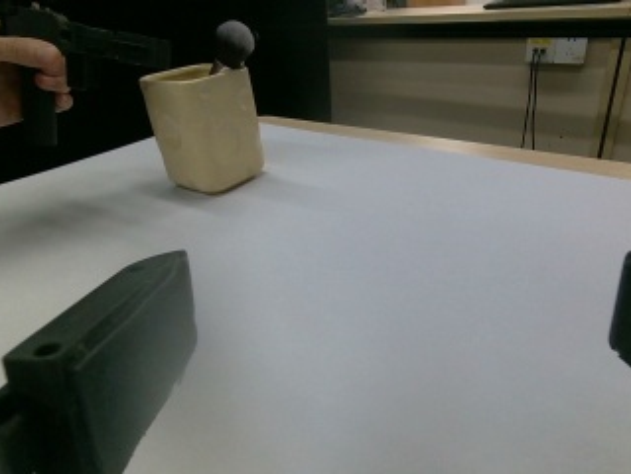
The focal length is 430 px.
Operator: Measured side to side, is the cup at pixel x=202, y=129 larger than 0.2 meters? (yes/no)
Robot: No
